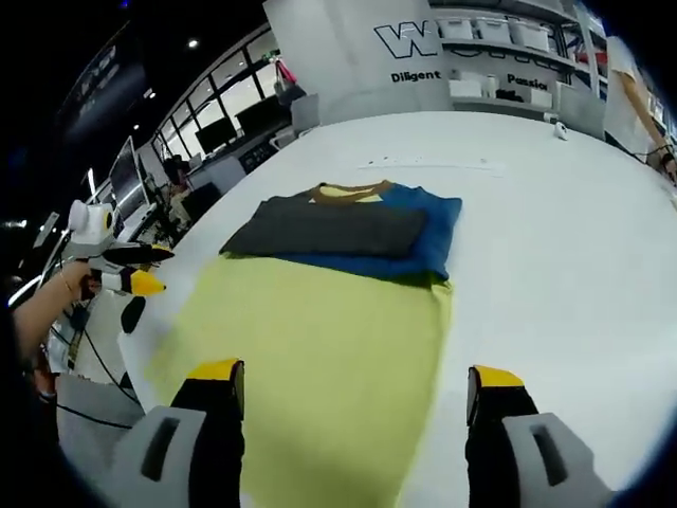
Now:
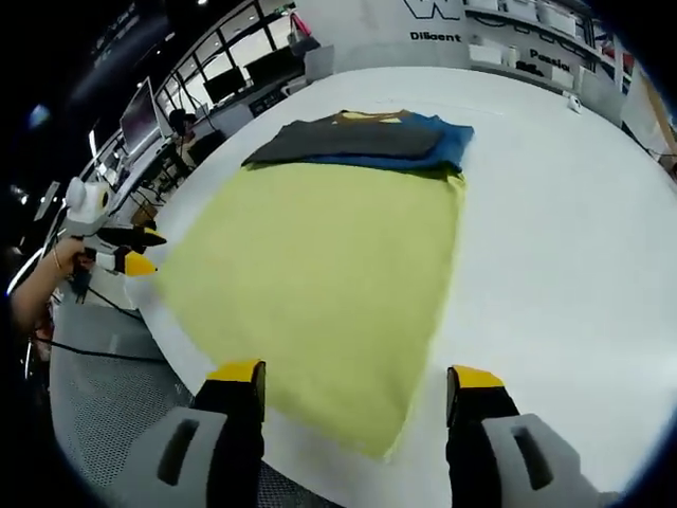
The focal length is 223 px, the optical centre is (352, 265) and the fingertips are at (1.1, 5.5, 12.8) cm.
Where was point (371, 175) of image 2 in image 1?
[349, 281]
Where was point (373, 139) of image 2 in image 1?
[351, 230]
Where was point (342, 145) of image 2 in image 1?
[317, 239]
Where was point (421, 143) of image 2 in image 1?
[403, 234]
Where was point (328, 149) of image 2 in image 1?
[302, 245]
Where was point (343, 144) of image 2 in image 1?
[318, 238]
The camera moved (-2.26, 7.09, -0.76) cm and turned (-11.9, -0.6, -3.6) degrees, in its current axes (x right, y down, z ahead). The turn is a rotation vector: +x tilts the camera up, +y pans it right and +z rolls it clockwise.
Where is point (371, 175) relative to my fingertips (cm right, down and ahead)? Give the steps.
In image 1: (349, 281)
Lens distortion: too large to triangulate
Depth: about 23.0 cm
Right of the camera: about 2.1 cm
Down from the camera: about -9.9 cm
Offset = (right, down, depth) - fingertips = (2.1, -9.9, 23.0) - (1.1, 5.5, 12.8) = (1.0, -15.4, 10.2) cm
Is that point where the fingertips would close? no
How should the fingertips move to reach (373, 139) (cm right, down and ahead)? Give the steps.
In image 1: (351, 230)
Lens distortion: too large to triangulate
Depth: about 26.5 cm
Right of the camera: about 2.9 cm
Down from the camera: about -17.0 cm
Offset = (right, down, depth) - fingertips = (2.9, -17.0, 26.5) - (1.1, 5.5, 12.8) = (1.8, -22.5, 13.7) cm
Is that point where the fingertips would close? no
